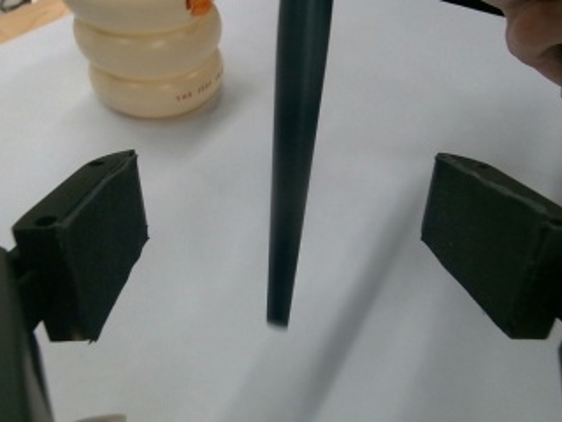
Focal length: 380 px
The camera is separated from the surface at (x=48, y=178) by 24.1 centimetres.
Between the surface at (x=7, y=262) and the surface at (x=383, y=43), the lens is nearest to the surface at (x=7, y=262).
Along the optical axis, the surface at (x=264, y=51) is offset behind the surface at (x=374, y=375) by 17.2 centimetres.
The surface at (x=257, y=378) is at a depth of 17.7 centimetres.
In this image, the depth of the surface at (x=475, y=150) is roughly 29.0 centimetres.
